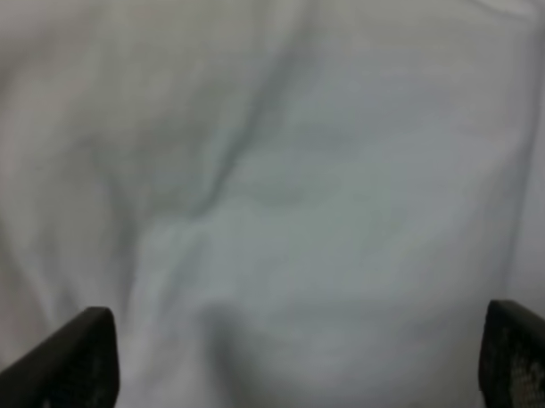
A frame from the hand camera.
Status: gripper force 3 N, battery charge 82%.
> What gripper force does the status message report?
The reported gripper force is 3 N.
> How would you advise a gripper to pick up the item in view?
Pinch a raised fold gently.
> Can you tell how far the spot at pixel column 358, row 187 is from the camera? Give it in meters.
about 0.182 meters
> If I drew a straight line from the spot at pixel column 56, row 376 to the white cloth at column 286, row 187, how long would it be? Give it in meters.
about 0.101 meters
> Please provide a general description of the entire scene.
A pale, whitish-grey fabric with soft creases and folds fills nearly the whole view, and it appears blurred. Dark shapes, which appear to be the gripper's fingers, are visible in the lower left and lower right corners.
